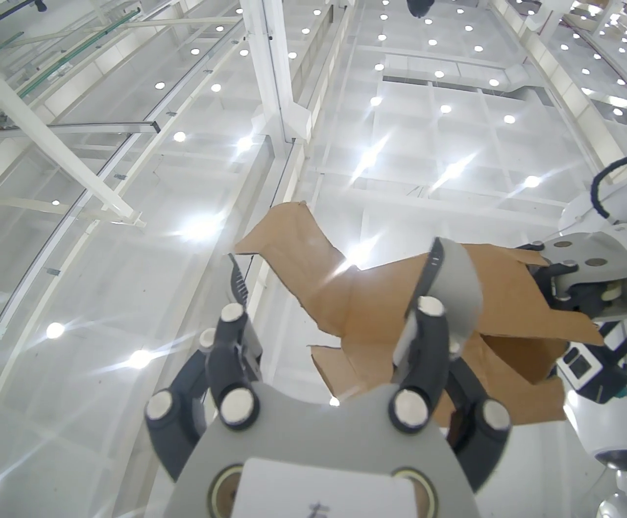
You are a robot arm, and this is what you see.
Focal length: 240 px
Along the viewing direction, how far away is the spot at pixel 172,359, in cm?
348.6cm
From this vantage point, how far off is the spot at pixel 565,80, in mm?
4030mm
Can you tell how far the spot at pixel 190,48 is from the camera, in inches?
218.6in
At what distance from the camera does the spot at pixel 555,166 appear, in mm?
4100mm
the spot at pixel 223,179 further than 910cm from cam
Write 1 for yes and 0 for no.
0
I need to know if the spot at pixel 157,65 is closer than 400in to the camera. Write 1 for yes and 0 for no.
1
